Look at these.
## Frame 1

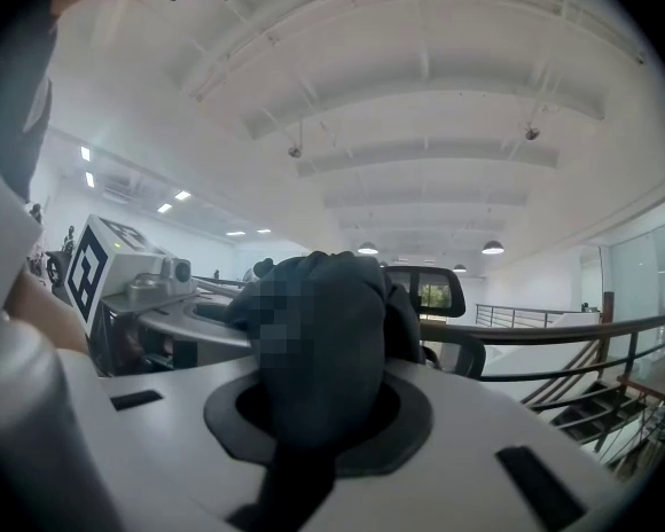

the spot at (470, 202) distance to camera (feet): 11
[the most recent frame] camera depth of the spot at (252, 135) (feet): 9
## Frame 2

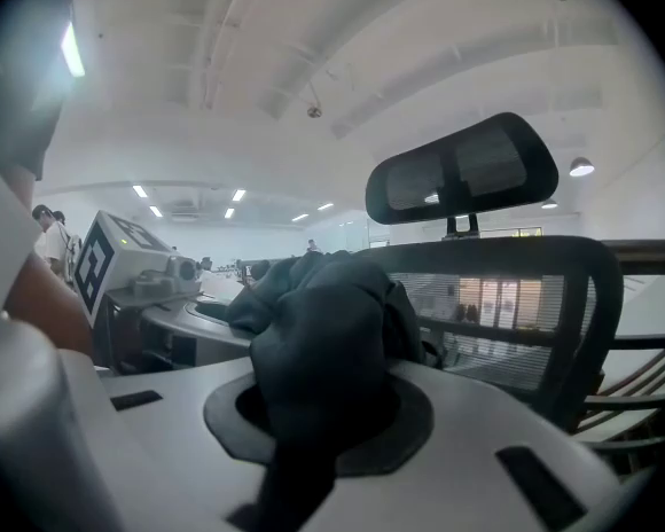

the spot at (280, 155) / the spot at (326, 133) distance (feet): 4
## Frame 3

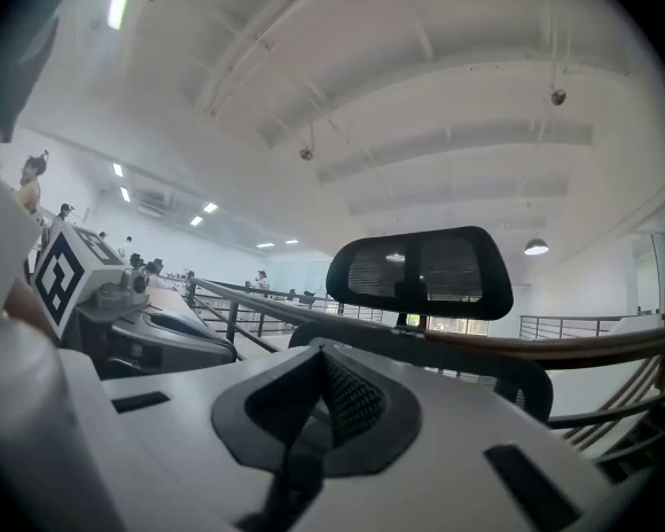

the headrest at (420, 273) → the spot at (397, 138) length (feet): 11
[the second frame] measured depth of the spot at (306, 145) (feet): 10
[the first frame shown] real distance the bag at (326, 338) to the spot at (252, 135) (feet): 13
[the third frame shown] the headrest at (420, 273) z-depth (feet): 1
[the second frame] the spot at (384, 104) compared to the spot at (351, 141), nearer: spot at (384, 104)
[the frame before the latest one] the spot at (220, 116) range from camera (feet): 6
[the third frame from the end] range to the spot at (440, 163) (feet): 9
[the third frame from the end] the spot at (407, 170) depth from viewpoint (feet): 11
